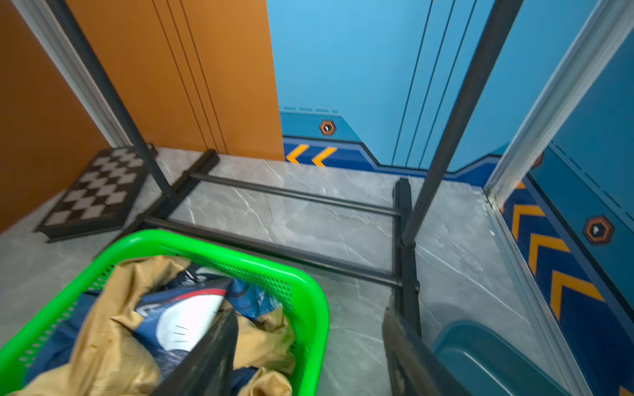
The distance from the fingertips to the green basket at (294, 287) is 25 cm.
